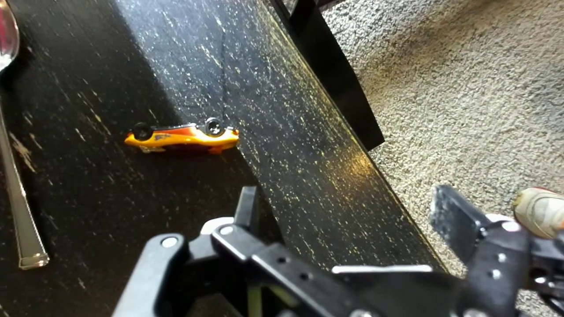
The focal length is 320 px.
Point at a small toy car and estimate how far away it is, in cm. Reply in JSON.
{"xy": [183, 137], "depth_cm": 20.9}
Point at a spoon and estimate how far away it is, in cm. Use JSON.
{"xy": [20, 207], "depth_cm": 21.1}
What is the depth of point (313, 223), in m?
0.253
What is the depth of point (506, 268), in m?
0.088
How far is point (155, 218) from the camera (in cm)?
23.0
